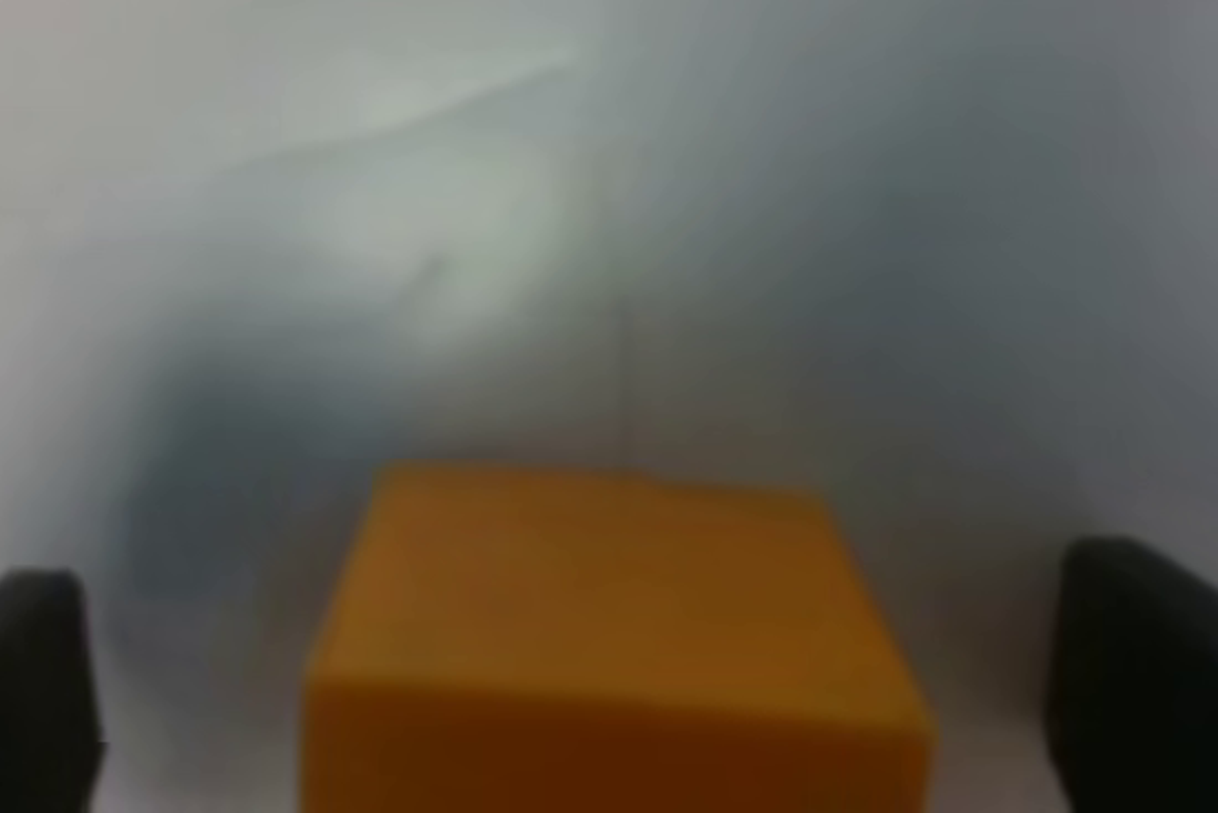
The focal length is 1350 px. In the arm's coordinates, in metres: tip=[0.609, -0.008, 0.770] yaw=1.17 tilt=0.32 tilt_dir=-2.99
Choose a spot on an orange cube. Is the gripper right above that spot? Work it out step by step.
Orange cube: pixel (612, 636)
Where the gripper would land: (542, 619)
Offset right in the picture ≈ 0.008 m
Offset up in the picture ≈ 0.010 m
Picture right, in the arm's axes = (cos(yaw), sin(yaw)) = (cos(1.17), sin(1.17)) = (0.390, 0.921)
Picture up, in the arm's axes = (-sin(yaw), cos(yaw)) = (-0.921, 0.390)
Move = offset right × picture right + offset up × picture up = 0.008 × (0.390, 0.921) + 0.010 × (-0.921, 0.390) = (-0.006, 0.011) m
Target = tip + move = (0.609, -0.008) + (-0.006, 0.011) = (0.603, 0.003) m
Distance to move = √((-0.006)² + 0.011²) = 0.013 m
Lined up (within 0.02 m)? 0.013 < 0.02, so yes
